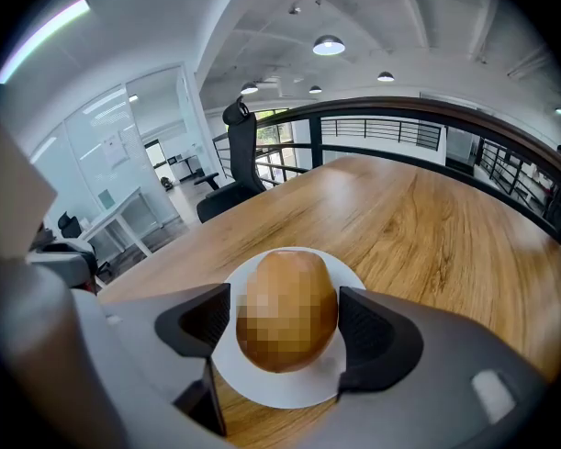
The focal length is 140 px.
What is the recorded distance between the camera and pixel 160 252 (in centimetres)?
23.7

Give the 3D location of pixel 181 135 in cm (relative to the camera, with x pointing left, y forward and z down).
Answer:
(326.9, 349.4, -287.7)

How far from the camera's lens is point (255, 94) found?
12.716 feet

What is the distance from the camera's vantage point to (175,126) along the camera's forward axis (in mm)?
3241

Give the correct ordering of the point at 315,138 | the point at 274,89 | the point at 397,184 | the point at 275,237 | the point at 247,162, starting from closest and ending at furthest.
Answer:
the point at 275,237 → the point at 397,184 → the point at 315,138 → the point at 247,162 → the point at 274,89

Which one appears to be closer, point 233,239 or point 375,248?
point 375,248

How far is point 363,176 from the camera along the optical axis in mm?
319

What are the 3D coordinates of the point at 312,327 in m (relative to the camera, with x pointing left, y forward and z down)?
(-0.017, 0.064, 0.055)

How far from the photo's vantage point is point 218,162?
223.6 cm

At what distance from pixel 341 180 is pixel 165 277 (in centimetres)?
41.6

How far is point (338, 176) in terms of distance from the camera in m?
0.342

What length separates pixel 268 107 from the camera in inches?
173.33

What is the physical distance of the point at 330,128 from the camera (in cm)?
542.5

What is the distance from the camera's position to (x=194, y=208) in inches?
90.85

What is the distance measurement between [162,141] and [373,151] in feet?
18.259

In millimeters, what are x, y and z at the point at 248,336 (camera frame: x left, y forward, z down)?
(18, 65, 62)

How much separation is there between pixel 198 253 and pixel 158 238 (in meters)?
2.314

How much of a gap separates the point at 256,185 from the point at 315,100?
710.9 centimetres

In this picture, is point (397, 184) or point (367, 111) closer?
point (397, 184)

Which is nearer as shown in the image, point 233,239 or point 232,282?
point 232,282

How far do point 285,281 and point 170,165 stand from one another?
5596 millimetres

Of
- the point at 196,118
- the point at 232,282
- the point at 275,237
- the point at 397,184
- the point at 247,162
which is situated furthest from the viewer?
the point at 196,118

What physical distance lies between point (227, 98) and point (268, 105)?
1612 millimetres
